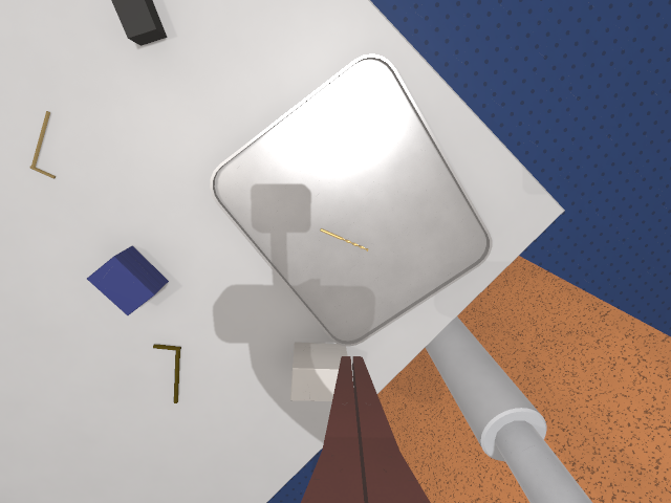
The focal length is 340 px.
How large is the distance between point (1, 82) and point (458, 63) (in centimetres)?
121.4

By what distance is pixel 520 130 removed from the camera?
1233 mm

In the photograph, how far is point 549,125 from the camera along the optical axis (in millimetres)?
1235

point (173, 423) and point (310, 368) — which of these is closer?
point (310, 368)

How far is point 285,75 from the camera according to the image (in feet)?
1.03

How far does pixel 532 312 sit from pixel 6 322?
34.60 inches

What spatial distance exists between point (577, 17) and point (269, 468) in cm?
156.0

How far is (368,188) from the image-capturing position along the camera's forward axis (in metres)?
0.35

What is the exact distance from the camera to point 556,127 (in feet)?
4.07

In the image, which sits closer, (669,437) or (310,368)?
(310,368)

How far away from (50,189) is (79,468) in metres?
0.36

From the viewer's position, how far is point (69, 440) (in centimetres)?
42.1

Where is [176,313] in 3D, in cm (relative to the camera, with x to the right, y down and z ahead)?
(-17.9, 7.0, 38.0)

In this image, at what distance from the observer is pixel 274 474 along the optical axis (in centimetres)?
46.2

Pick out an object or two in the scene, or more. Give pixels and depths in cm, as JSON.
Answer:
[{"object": "hex key", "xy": [177, 364], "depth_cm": 39.4}, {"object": "block", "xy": [316, 371], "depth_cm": 35.7}, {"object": "tray", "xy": [358, 194], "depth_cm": 35.1}]

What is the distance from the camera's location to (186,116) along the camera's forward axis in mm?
320

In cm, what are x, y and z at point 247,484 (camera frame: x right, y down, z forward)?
(-12.0, 32.0, 46.4)
